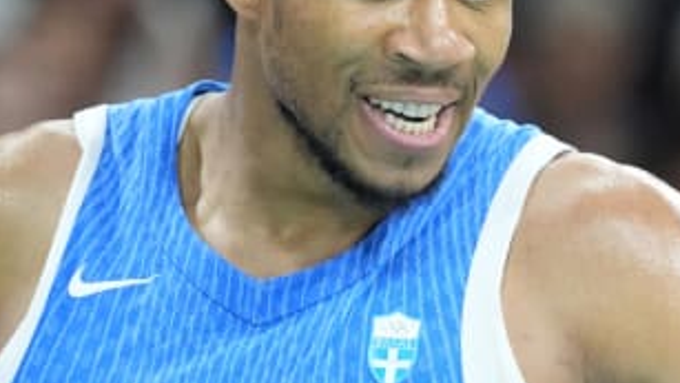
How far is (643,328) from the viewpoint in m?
8.00

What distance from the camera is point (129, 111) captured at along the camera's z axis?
9218 millimetres

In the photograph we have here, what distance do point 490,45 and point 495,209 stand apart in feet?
1.06

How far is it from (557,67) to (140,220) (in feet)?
38.9

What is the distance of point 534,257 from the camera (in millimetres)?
8252

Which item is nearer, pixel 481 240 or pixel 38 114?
pixel 481 240

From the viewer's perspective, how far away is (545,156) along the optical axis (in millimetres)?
8578

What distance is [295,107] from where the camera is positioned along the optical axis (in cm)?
850

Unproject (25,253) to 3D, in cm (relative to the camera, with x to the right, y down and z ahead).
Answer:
(-45, 9, 881)

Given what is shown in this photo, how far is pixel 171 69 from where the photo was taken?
64.7 ft

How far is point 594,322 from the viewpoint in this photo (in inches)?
318

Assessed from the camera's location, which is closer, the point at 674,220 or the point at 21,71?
the point at 674,220

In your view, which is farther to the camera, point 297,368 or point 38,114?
point 38,114

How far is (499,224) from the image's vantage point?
838cm

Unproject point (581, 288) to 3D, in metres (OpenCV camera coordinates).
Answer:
(0.32, 0.13, 8.12)

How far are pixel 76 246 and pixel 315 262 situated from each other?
0.38 metres

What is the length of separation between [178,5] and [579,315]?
12593 mm

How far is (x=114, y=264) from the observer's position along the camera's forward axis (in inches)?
342

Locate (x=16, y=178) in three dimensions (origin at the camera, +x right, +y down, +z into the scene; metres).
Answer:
(-0.48, -0.02, 8.98)

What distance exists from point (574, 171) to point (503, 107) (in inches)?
455

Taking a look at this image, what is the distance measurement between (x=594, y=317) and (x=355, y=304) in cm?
45
